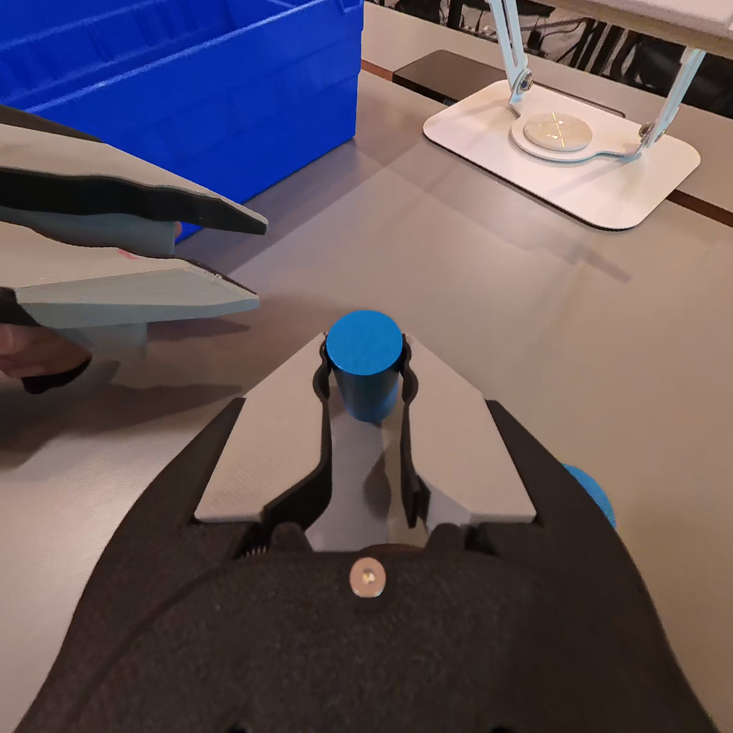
The range from the camera to the surface at x=67, y=552 is 0.15 meters.
Measured from the camera, the closer of the surface at x=382, y=301 and the surface at x=565, y=691 is the surface at x=565, y=691.
Checking the surface at x=20, y=549 against the surface at x=512, y=204, the farther from the camera turns out to be the surface at x=512, y=204.
The z-distance from the camera to the surface at x=719, y=501 is 0.16 meters.
The z-distance from the camera to the surface at x=564, y=609 is 0.05 meters.
Going straight from the surface at x=382, y=301 to the surface at x=20, y=549 covers 0.24 meters.
The Euclidean distance from the surface at x=719, y=501 to the surface at x=512, y=204 measures 0.24 meters.
